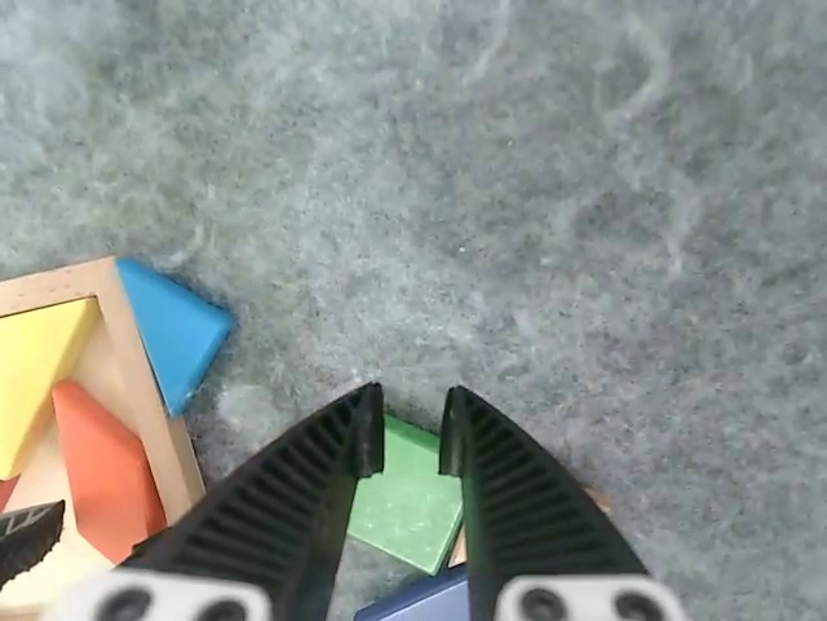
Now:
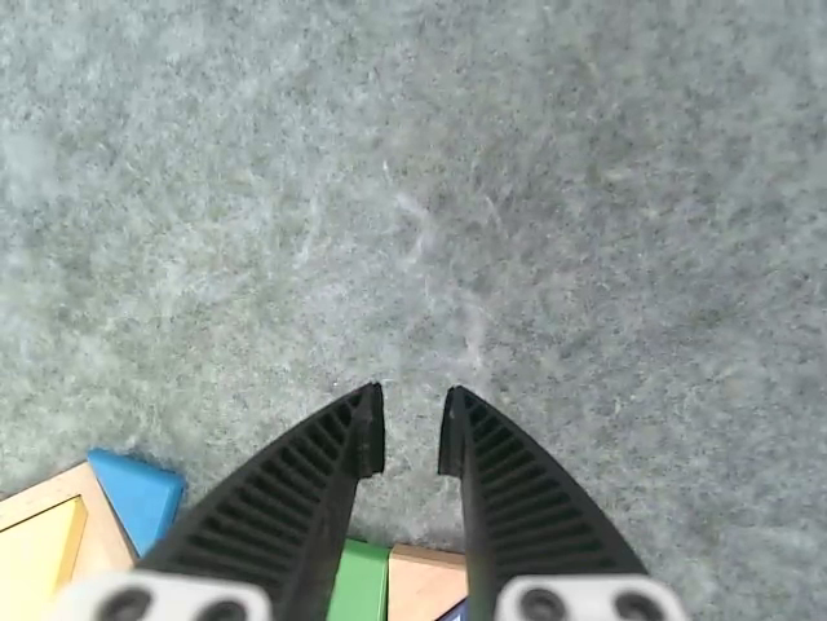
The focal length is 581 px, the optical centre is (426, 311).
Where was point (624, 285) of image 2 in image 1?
out of view
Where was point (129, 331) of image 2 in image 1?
[198, 115]
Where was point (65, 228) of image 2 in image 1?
out of view
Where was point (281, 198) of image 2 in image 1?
out of view
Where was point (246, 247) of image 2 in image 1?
[388, 40]
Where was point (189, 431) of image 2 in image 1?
[253, 263]
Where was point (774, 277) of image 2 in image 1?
out of view
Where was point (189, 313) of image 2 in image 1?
[287, 111]
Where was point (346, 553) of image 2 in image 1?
[430, 448]
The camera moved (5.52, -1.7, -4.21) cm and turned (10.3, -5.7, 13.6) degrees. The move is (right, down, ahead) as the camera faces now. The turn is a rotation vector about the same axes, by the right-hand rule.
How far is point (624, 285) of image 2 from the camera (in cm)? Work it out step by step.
In image 1: out of view, so can't triangulate
Estimated depth ~ 17.5 cm
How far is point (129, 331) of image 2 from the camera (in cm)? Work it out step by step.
In image 1: (198, 115)
Lens distortion: small
Corrected for the turn = (198, 115) rotated by (-10.3, 5.7, -13.6) degrees = (244, 277)
Shift in x = 244 - 129 = 115 px
Pixels from centre = 244 - 426 = -182 px
Depth = (focal length * move right - pixels from centre * move ahead) / shift = (581 * 5.52 - (-182) * (-4.21)) / 115 = (3207.12 - 766.22) / 115 = 2440.9 / 115 = 21.2 cm
